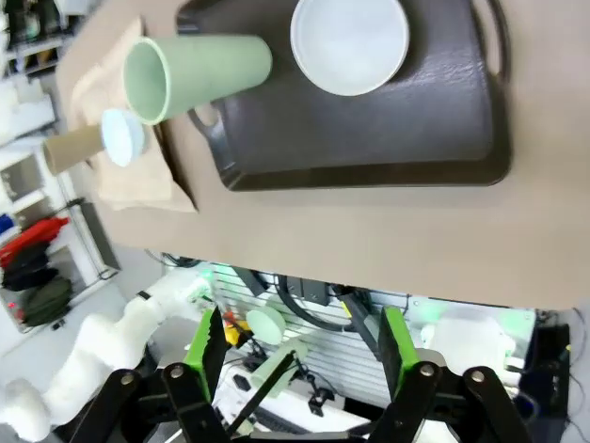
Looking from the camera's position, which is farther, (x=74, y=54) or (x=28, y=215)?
(x=28, y=215)

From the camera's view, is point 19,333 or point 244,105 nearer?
point 244,105

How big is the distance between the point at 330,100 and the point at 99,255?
445.8 centimetres

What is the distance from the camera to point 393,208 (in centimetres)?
38.9

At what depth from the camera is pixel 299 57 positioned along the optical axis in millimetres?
308

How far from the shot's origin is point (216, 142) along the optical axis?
0.49m

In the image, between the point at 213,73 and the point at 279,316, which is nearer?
the point at 213,73

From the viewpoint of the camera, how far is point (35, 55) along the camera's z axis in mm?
2292

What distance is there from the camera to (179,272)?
0.98m

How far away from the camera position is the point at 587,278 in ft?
0.89

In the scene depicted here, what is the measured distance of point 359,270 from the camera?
462 millimetres

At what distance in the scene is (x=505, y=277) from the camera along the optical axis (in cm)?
33.8

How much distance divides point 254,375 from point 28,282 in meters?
3.76

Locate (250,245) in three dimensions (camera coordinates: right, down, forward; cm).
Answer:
(-7.5, 4.1, 57.7)

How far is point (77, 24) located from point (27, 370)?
12.880 ft

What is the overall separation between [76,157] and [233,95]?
1.412ft

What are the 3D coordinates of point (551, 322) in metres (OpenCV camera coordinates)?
(1.023, 0.395, 1.045)

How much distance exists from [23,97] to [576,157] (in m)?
4.56

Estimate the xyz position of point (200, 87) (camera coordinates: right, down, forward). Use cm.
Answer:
(-9.0, -13.0, 30.3)

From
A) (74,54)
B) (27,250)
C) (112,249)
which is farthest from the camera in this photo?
(112,249)

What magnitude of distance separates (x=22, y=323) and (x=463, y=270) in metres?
4.38

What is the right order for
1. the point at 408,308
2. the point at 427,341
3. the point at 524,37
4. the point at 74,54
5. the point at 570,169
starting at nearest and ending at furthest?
the point at 524,37
the point at 570,169
the point at 427,341
the point at 408,308
the point at 74,54

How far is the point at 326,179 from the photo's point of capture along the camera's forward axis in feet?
1.32
